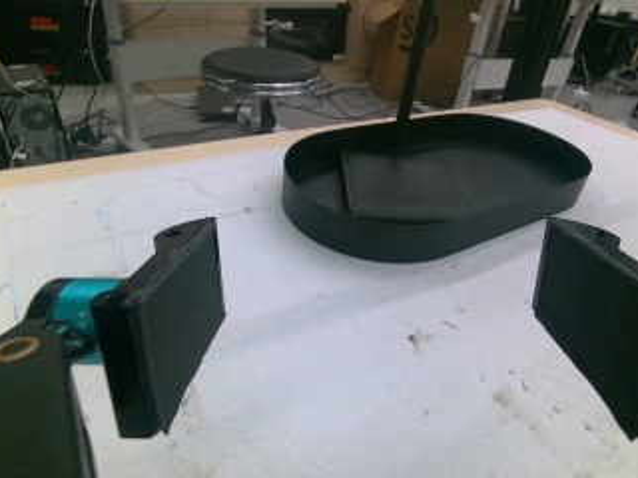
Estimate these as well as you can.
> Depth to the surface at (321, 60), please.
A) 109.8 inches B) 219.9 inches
A)
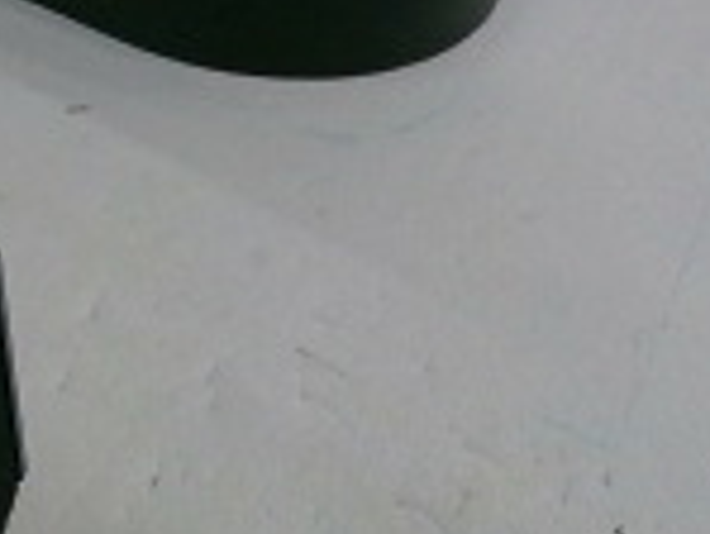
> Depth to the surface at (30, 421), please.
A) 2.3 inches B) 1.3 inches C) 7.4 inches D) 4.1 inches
C)
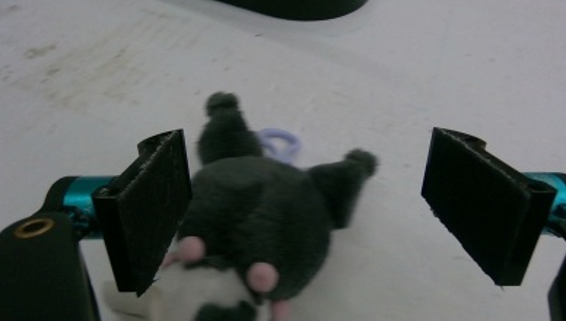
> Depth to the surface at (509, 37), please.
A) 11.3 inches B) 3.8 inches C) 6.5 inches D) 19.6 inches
A)
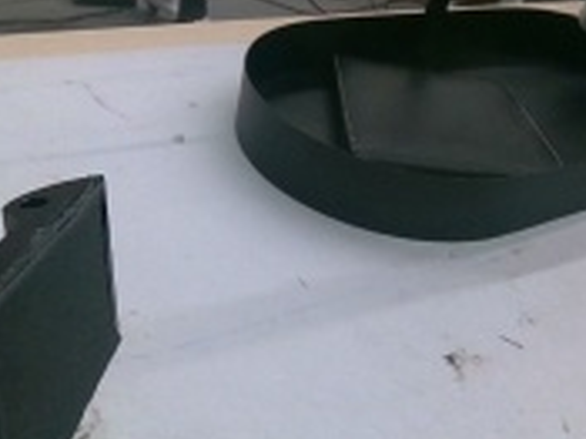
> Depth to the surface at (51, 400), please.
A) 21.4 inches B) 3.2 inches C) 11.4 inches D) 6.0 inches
B)
